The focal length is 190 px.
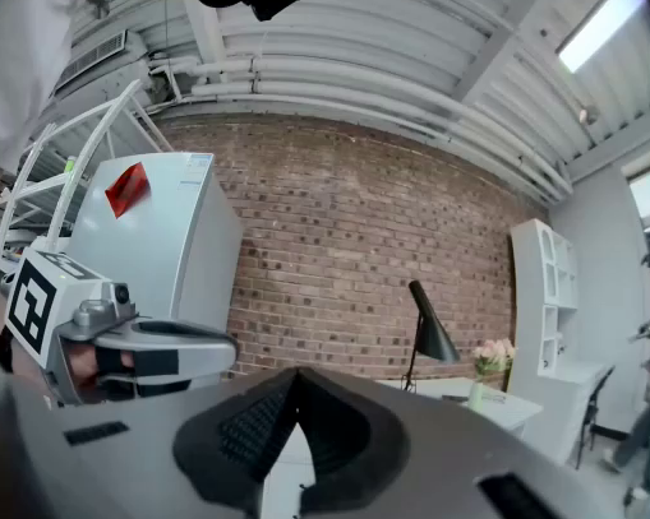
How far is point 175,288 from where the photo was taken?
39.5 centimetres

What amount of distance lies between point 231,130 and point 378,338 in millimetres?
1796

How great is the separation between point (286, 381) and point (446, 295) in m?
1.408

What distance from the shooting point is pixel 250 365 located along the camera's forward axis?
2.986 ft

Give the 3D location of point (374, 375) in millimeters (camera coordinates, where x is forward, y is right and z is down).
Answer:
(1011, 302, 666)

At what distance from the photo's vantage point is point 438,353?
1.672ft

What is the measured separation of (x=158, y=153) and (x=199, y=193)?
25.5cm

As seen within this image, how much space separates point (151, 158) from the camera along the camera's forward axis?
447mm

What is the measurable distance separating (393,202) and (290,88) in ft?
3.521

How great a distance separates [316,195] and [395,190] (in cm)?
57.1

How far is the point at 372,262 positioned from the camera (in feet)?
3.803

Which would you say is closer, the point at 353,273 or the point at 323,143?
the point at 353,273

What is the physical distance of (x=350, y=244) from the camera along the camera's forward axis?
1.159 m

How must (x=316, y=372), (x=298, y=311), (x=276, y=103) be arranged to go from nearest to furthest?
1. (x=316, y=372)
2. (x=298, y=311)
3. (x=276, y=103)

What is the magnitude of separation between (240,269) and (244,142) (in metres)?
0.960

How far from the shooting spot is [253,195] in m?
1.131

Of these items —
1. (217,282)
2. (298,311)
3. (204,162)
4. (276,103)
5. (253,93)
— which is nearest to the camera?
(204,162)

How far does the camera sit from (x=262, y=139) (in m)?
1.250

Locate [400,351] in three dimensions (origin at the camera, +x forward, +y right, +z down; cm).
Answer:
(107.0, 46.1, 54.3)

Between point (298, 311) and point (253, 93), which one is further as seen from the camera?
point (253, 93)

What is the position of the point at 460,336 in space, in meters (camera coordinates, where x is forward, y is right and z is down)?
(1.162, 0.944, 0.512)

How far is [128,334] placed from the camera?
9.0cm

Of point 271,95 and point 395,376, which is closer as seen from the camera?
point 395,376
